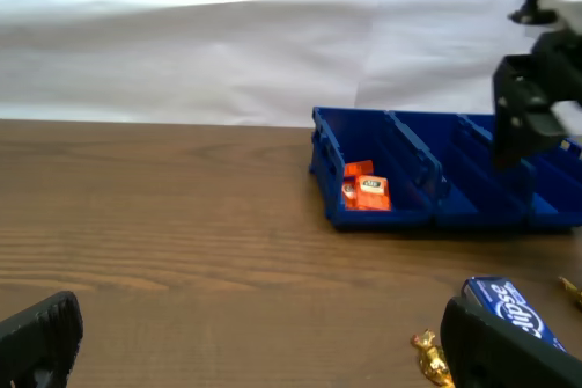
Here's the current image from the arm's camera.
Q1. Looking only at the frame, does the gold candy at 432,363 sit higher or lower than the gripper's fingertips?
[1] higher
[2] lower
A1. 2

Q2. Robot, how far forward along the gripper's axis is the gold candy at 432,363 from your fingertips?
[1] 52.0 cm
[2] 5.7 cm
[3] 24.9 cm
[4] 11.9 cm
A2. 4

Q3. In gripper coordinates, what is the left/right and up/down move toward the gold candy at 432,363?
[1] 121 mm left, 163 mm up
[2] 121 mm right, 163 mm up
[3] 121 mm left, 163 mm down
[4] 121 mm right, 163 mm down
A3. 4

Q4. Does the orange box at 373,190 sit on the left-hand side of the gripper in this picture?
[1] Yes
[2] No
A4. 2

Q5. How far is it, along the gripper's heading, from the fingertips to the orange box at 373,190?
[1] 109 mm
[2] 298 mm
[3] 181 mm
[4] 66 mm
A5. 2

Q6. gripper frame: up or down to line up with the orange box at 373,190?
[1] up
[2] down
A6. 2

